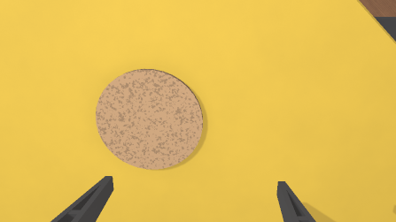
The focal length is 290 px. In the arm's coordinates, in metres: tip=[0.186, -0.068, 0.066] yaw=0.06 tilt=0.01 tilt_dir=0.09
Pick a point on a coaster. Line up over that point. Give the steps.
Coaster: pixel (149, 118)
Where the gripper would land: (207, 107)
Offset right in the picture ≈ -0.048 m
Offset up in the picture ≈ -0.010 m
Picture right, in the arm's axes = (cos(yaw), sin(yaw)) = (cos(0.06), sin(0.06)) = (0.998, 0.060)
Picture up, in the arm's axes = (-sin(yaw), cos(yaw)) = (-0.060, 0.998)
Move = offset right × picture right + offset up × picture up = -0.048 × (0.998, 0.060) + (-0.010) × (-0.060, 0.998) = (-0.047, -0.013) m
Goal = tip + move = (0.186, -0.068) + (-0.047, -0.013) = (0.139, -0.081) m
Distance to move = √((-0.047)² + (-0.013)²) = 0.049 m
Lined up before moving (within 0.02 m)? 0.049 ≥ 0.02, so no
